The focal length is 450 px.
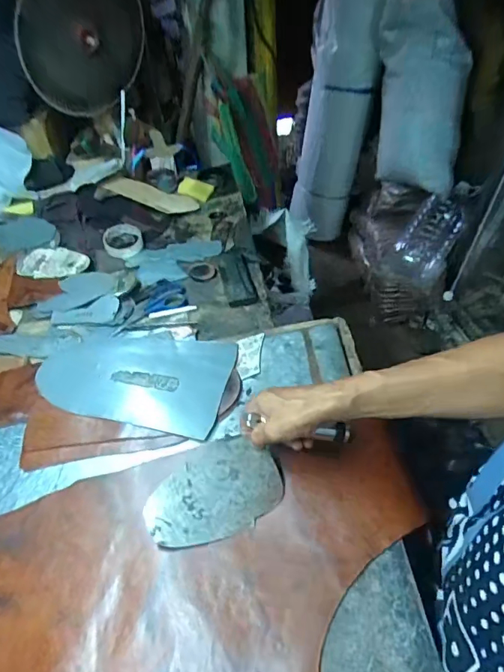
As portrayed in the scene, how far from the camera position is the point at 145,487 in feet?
1.841

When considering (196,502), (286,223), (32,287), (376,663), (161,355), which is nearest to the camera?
(376,663)

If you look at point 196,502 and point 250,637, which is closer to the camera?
point 250,637

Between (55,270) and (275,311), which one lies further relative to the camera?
(275,311)

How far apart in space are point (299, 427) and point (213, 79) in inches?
37.30

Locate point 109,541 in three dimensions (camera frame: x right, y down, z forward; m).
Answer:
(-0.167, 0.242, 0.530)

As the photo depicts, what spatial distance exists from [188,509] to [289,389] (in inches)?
7.23

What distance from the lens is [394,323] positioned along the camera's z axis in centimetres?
186.9

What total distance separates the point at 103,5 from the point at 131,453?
1.004m

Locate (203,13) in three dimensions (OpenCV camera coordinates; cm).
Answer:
(-11.4, -75.7, 106.0)

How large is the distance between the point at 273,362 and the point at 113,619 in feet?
1.224

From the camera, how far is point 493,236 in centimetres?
170.0

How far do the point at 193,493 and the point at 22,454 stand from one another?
10.64 inches

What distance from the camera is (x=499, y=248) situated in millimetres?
1717

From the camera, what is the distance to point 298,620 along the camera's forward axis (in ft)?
1.483

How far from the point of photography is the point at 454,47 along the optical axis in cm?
163.3

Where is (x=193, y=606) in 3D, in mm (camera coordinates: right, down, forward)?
(-61, 282, 471)

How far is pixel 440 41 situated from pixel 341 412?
165.1 centimetres

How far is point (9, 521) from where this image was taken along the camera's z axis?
1.860 ft

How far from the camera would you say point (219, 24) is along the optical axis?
1017mm

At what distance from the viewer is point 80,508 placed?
56.7cm

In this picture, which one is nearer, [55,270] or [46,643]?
[46,643]

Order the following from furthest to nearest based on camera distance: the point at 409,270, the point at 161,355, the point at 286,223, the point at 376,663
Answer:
the point at 409,270 → the point at 286,223 → the point at 161,355 → the point at 376,663
